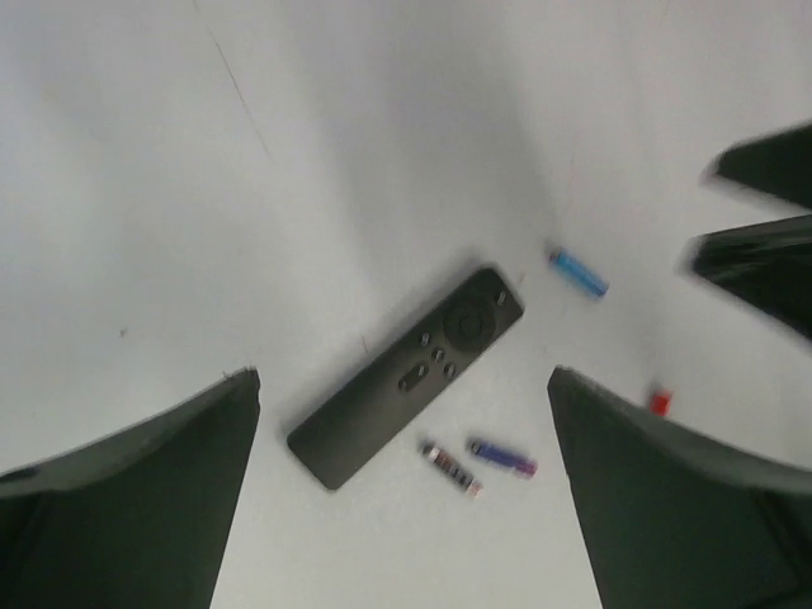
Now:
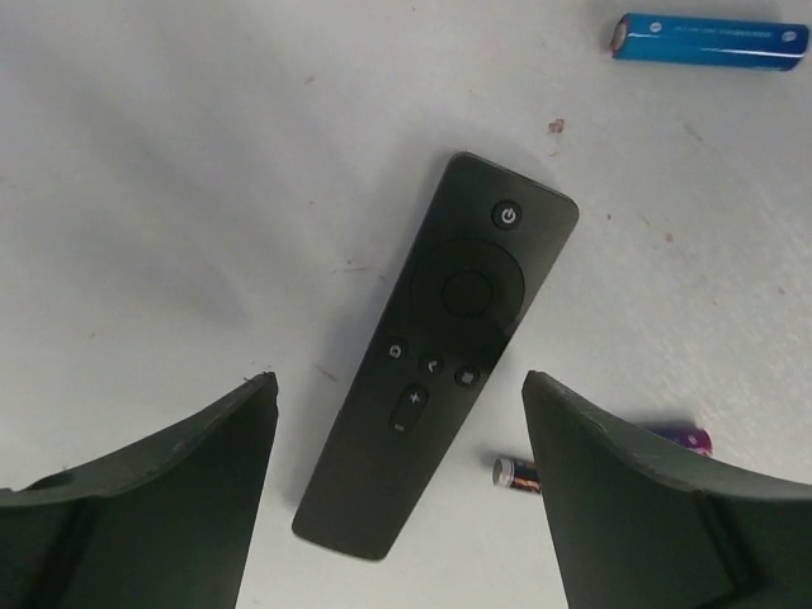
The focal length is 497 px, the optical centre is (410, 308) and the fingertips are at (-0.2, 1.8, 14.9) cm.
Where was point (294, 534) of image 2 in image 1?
[285, 447]
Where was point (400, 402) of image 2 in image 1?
[412, 369]
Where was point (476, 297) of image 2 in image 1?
[473, 330]
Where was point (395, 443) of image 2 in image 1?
[394, 396]
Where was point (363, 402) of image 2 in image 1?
[398, 357]
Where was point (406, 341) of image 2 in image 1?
[432, 336]
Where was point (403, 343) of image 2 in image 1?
[430, 335]
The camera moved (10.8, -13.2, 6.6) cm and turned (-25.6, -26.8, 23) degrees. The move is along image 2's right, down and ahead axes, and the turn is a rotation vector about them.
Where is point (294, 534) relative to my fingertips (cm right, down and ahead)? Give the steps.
Same point in image 1: (285, 447)
Lens distortion: small
Corrected for the turn = (285, 447) rotated by (25.6, 26.8, -23) degrees = (538, 212)
Shift in y = 212 - 534 = -322 px
Pixels from centre = 212 - 308 = -96 px
Depth = (focal length * move down - pixels from centre * move ahead) / shift = (497 * (-13.2) - (-96) * 6.6) / (-322) = (-6560.4 - (-633.6)) / (-322) = -5926.8 / (-322) = 18.4 cm
Right of the camera = (x - centre x) * depth / focal length = (294 - 410) * 18.4 / 497 = -4.3 cm
Down from the camera = (y - centre y) * depth / focal length = (534 - 308) * 18.4 / 497 = 8.4 cm
Offset = (right, down, depth) - fingertips = (-4.3, 8.4, 18.4) - (-0.2, 1.8, 14.9) = (-4.1, 6.6, 3.5) cm
Between the fingers? no
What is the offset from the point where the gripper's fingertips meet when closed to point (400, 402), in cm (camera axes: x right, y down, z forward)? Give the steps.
Same point in image 1: (412, 369)
Lens distortion: small
Corrected for the turn = (412, 369) rotated by (25.6, 26.8, -23) degrees = (647, 74)
Shift in y = 74 - 402 = -328 px
Pixels from centre = 74 - 308 = -234 px
Depth = (focal length * move down - pixels from centre * move ahead) / shift = (497 * (-13.2) - (-234) * 6.6) / (-328) = (-6560.4 - (-1544.4)) / (-328) = -5016 / (-328) = 15.3 cm
Right of the camera = (x - centre x) * depth / focal length = (400 - 410) * 15.3 / 497 = -0.3 cm
Down from the camera = (y - centre y) * depth / focal length = (402 - 308) * 15.3 / 497 = 2.9 cm
Offset = (right, down, depth) - fingertips = (-0.3, 2.9, 15.3) - (-0.2, 1.8, 14.9) = (-0.1, 1.1, 0.4) cm
Between the fingers? maybe
